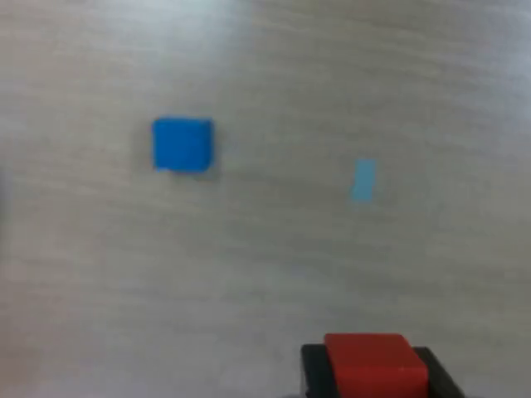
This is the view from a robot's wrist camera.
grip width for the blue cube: 3.3 centimeters.
